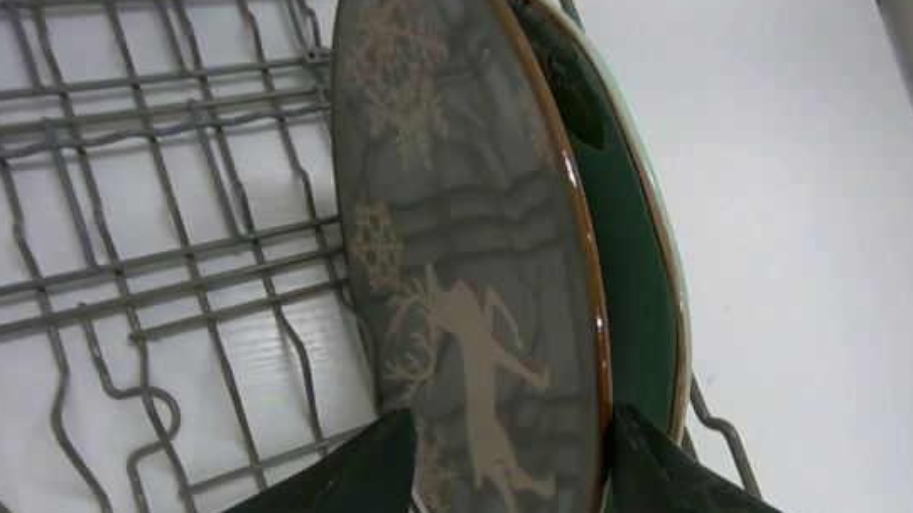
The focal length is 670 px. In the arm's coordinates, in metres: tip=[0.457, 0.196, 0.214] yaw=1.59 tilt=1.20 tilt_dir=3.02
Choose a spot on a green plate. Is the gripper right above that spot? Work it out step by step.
Green plate: pixel (635, 240)
Where the gripper would land: (399, 487)
Gap right in the picture ≈ 0.028 m
Gap up in the picture ≈ 0.043 m
Picture right, in the arm's axes = (cos(yaw), sin(yaw)) = (cos(1.59), sin(1.59)) = (-0.019, 1.000)
Picture up, in the arm's axes = (-sin(yaw), cos(yaw)) = (-1.000, -0.019)
Move = gap right × picture right + gap up × picture up = 0.028 × (-0.019, 1.000) + 0.043 × (-1.000, -0.019) = (-0.044, 0.027) m
Target = tip + move = (0.457, 0.196) + (-0.044, 0.027) = (0.413, 0.223) m
Distance to move = √((-0.044)² + 0.027²) = 0.052 m
Lined up (within 0.02 m)? 0.052 ≥ 0.02, so no
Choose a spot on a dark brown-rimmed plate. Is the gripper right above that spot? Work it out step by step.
Dark brown-rimmed plate: pixel (470, 243)
Where the gripper would land: (399, 487)
Gap right in the picture ≈ -0.004 m
Gap up in the picture ≈ 0.055 m
Picture right, in the arm's axes = (cos(yaw), sin(yaw)) = (cos(1.59), sin(1.59)) = (-0.019, 1.000)
Picture up, in the arm's axes = (-sin(yaw), cos(yaw)) = (-1.000, -0.019)
Move = gap right × picture right + gap up × picture up = -0.004 × (-0.019, 1.000) + 0.055 × (-1.000, -0.019) = (-0.055, -0.005) m
Target = tip + move = (0.457, 0.196) + (-0.055, -0.005) = (0.402, 0.191) m
Distance to move = √((-0.055)² + (-0.005)²) = 0.055 m
Lined up (within 0.02 m)? 0.055 ≥ 0.02, so no
